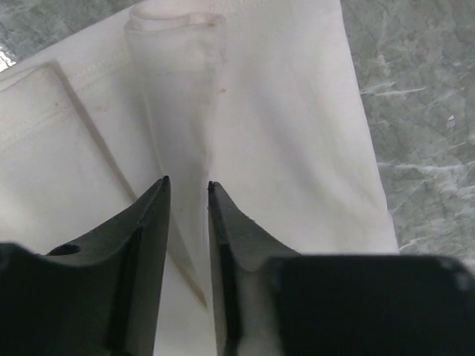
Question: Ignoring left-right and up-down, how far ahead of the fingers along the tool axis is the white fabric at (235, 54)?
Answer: 2.1 in

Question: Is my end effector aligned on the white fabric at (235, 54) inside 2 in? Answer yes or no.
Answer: Yes

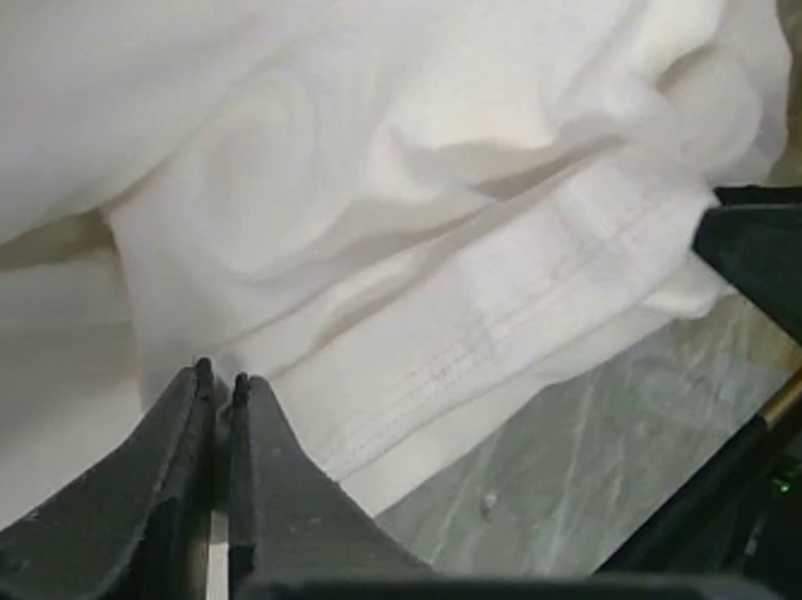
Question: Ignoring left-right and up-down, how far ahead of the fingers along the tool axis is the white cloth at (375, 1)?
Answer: 3.4 in

